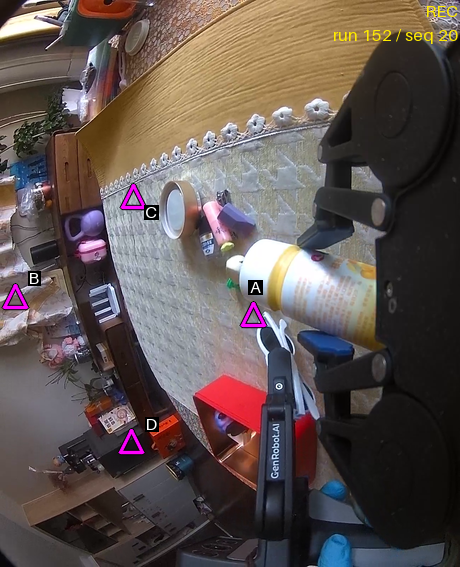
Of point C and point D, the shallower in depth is point C.
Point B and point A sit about 5.8ft from each other.
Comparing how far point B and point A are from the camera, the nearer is point A.
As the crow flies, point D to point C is 8.0ft.
